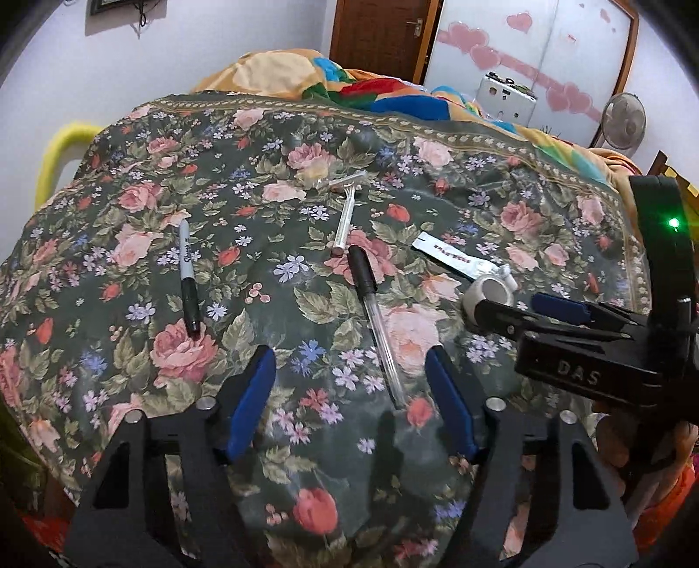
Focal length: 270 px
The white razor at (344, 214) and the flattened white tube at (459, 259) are 0.11 m apart.
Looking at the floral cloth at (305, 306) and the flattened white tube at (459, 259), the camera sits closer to the floral cloth.
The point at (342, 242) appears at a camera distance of 0.21 m.
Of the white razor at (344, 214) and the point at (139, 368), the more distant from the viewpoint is the white razor at (344, 214).
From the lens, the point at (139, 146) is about 0.29 m away.
